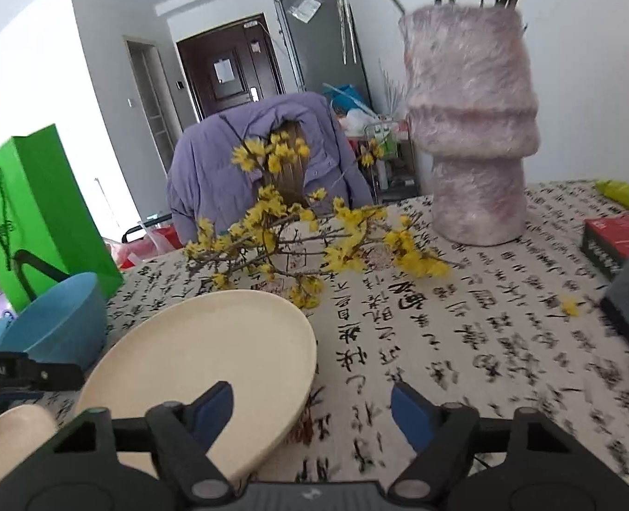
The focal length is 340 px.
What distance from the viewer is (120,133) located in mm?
2405

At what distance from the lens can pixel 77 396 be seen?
25.7 centimetres

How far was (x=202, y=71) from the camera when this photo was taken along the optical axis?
4029 millimetres

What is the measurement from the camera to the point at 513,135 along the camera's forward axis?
0.861ft

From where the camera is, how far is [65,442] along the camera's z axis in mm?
58

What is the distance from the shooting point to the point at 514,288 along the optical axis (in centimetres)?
25.6

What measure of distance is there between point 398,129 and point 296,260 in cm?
161.3

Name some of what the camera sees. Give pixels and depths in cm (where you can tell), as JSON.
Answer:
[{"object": "red box", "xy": [617, 241]}, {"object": "pink vase", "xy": [470, 129], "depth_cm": 27.1}, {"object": "blue bowl", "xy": [62, 324], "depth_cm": 24.2}]

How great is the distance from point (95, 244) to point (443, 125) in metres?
0.460

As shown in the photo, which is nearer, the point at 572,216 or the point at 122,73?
the point at 572,216

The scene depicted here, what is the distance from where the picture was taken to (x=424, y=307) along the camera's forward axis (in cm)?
26.3

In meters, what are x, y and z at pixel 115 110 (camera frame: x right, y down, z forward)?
(-1.635, -1.275, 2.350)

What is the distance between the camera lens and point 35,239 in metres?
0.335

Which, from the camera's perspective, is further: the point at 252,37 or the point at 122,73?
the point at 252,37

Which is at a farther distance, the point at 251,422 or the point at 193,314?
the point at 193,314

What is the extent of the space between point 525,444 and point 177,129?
427.7cm

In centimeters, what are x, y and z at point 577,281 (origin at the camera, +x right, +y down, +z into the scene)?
(23.3, 1.3, 23.9)

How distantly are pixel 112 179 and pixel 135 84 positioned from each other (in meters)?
1.132
